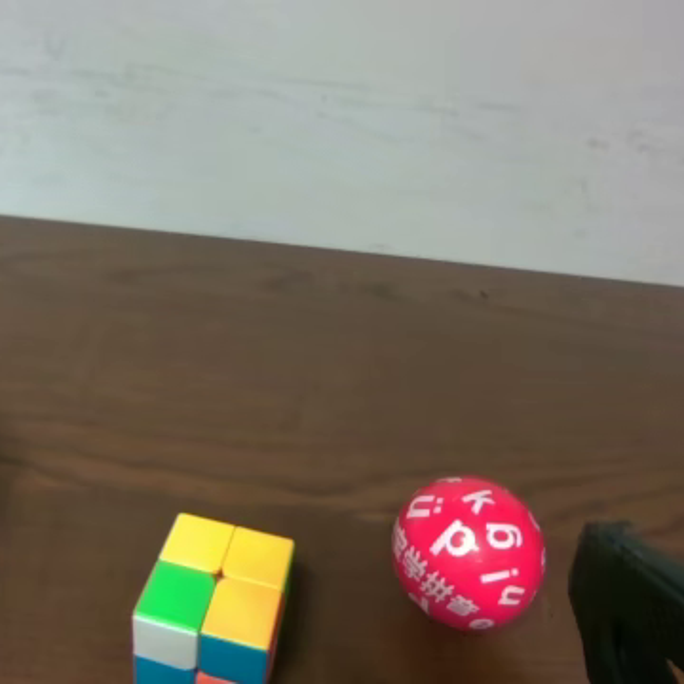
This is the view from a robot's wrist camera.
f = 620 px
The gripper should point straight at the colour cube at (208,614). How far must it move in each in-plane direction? I'd say 2.2cm left and 10.4cm down.
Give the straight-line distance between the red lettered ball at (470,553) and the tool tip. The fingertips are 17.3cm from the red lettered ball at (470,553).
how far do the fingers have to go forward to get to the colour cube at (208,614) 8.2cm.
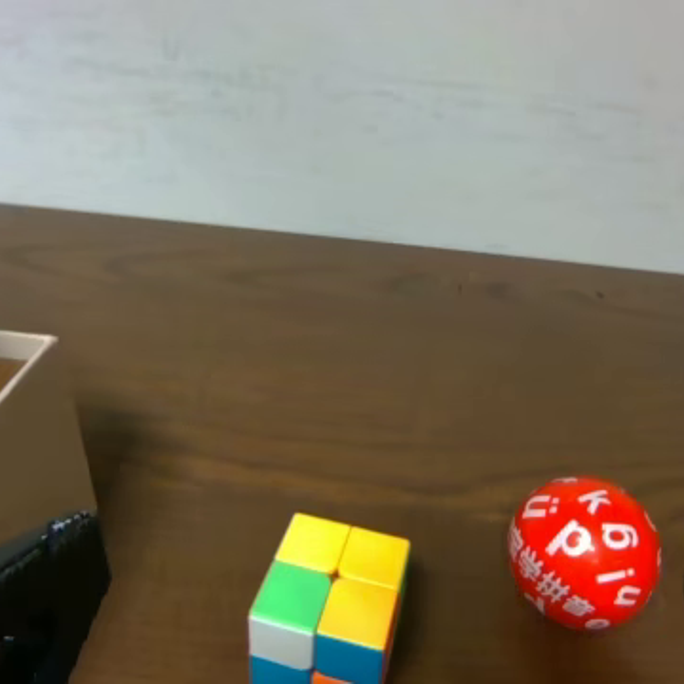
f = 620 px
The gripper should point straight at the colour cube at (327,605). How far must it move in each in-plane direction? I'd say 2.1cm left and 10.4cm down.
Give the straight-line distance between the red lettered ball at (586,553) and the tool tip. The fingertips are 17.3cm from the red lettered ball at (586,553).
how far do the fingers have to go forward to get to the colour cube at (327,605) 8.6cm.
